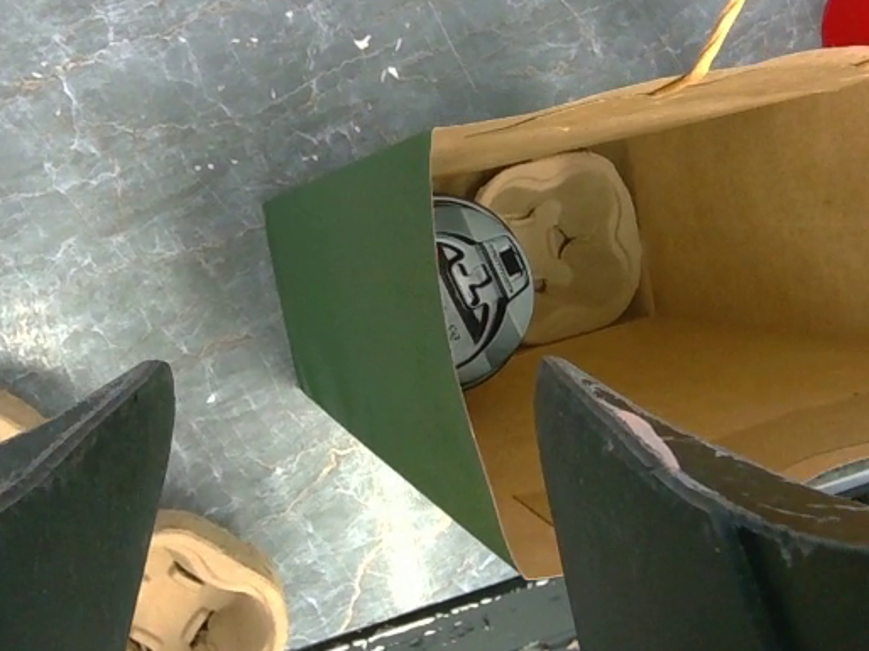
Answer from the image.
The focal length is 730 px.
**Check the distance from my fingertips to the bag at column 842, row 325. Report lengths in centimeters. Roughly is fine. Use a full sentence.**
Right now, the bag is 26 cm from the gripper tips.

